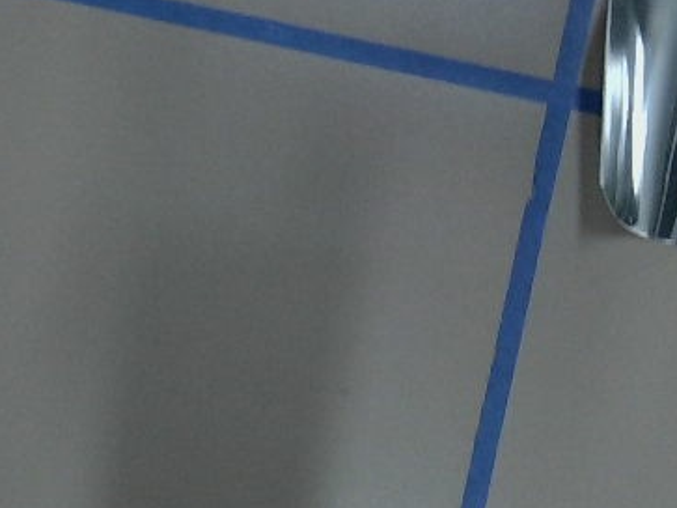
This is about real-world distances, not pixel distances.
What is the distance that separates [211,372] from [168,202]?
72mm

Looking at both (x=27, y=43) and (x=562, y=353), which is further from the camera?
(x=27, y=43)

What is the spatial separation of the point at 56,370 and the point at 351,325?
4.85 inches

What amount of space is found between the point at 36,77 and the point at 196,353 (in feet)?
0.435

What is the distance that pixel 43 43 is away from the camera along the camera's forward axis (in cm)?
37.1

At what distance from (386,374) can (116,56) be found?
17.2 cm

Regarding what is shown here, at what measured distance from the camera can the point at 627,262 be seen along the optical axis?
0.346 meters

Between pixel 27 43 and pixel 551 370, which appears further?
pixel 27 43

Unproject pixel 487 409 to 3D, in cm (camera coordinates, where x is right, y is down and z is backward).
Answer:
(6.1, 6.4, -34.8)

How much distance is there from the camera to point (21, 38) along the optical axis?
37.2cm

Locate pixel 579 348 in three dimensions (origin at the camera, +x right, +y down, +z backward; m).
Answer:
(0.098, 0.039, -0.346)

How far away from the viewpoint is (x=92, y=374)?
0.363 m

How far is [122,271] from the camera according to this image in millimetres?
364

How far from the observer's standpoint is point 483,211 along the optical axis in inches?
13.86

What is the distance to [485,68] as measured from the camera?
13.97 inches

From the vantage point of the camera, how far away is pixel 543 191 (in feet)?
1.149

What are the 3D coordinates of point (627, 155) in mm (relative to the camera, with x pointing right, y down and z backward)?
(112, -38, -330)

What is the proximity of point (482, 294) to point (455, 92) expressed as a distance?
84 millimetres

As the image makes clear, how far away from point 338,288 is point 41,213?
12.7 centimetres

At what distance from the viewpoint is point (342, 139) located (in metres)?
0.359
